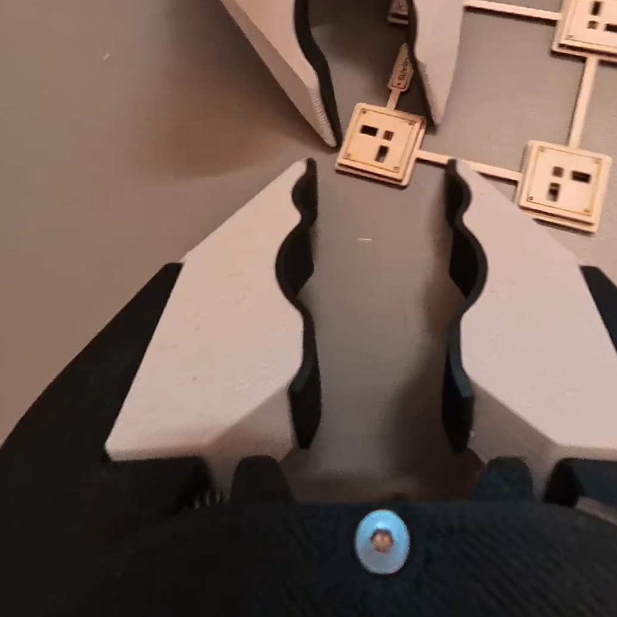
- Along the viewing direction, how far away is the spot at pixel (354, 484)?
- about 148 millimeters
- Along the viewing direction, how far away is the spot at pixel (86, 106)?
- about 186 millimeters
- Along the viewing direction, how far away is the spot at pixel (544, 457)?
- about 65 millimeters
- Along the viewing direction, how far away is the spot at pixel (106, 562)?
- about 58 millimeters
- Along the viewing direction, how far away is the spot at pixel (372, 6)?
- about 158 millimeters
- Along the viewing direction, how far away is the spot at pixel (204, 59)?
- about 175 millimeters
